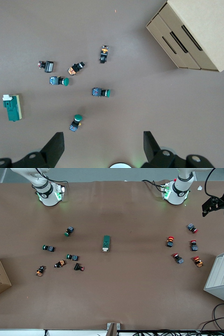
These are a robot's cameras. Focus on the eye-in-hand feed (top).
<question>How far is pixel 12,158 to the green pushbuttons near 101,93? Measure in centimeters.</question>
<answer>Around 60.0 cm, point to point.</answer>
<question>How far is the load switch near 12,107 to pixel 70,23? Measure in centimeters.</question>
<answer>Around 46.7 cm, point to point.</answer>
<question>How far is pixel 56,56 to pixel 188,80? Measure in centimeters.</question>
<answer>Around 62.0 cm, point to point.</answer>
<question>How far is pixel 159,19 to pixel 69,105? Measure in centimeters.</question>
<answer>Around 52.7 cm, point to point.</answer>
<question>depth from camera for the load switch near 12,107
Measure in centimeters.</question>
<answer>It's 61.8 cm away.</answer>
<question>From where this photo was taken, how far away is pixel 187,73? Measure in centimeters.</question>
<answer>Depth: 62.1 cm.</answer>
